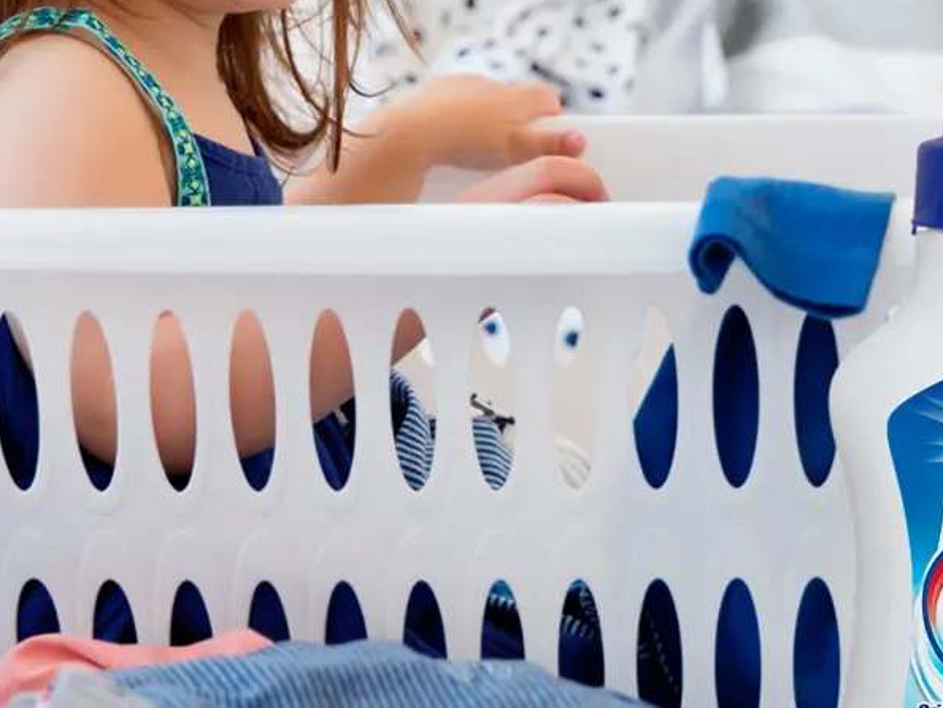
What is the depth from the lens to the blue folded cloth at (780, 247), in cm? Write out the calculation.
Edge pixels: (697, 219), (880, 257)
True size parallel to the image plane: about 6.2 cm
Apparent size = sqrt((880 - 697)^2 + (257 - 219)^2) = 187 px
Focal length: about 4120 px
Depth = focal length * true size / apparent size = 4120 * 6.2 / 187 = 136.6 cm
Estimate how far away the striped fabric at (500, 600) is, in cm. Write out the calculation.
Edge pixels: (395, 372), (678, 707)
True size parallel to the image plane: about 17.1 cm
Apparent size = sqrt((678 - 395)^2 + (707 - 372)^2) = 439 px
Depth = focal length * true size / apparent size = 4120 * 17.1 / 439 = 160.5 cm
